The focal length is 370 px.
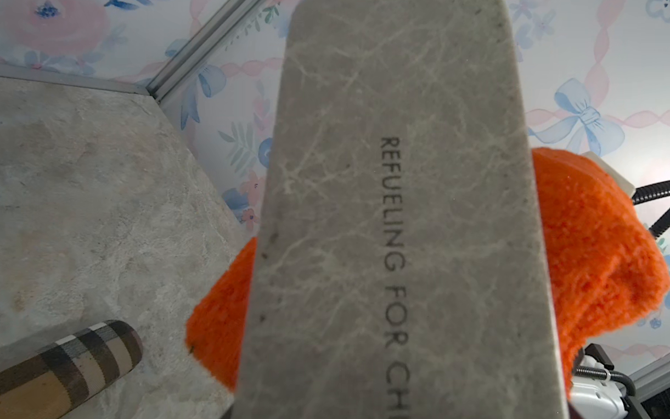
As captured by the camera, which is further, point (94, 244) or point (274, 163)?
point (94, 244)

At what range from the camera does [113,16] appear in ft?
2.164

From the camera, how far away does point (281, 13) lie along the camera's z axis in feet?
2.522

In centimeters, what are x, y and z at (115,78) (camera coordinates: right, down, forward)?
(-41.0, -23.9, 78.6)

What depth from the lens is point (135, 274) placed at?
1.861 ft

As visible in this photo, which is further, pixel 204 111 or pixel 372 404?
pixel 204 111

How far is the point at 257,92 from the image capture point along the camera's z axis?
81.5 cm

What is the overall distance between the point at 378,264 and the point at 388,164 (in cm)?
2.3

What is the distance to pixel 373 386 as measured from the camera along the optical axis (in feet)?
0.242

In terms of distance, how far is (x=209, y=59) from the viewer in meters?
0.834

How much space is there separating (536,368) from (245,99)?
2.719 feet

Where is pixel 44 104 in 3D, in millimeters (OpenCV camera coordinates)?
(-411, -145, 614)

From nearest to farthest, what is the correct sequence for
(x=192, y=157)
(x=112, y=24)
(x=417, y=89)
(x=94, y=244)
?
(x=417, y=89), (x=94, y=244), (x=112, y=24), (x=192, y=157)

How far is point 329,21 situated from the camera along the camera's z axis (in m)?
0.105

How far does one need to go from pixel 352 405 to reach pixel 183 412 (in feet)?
1.678

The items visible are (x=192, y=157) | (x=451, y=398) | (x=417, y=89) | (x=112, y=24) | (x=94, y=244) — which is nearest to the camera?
(x=451, y=398)

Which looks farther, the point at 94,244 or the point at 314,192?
the point at 94,244

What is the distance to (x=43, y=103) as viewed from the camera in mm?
611

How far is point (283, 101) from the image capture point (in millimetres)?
99

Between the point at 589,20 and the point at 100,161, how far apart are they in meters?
0.834

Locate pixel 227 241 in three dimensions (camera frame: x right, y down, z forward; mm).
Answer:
(-194, 55, 750)

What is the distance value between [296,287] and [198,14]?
81.3cm

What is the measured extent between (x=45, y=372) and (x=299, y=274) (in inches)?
16.63
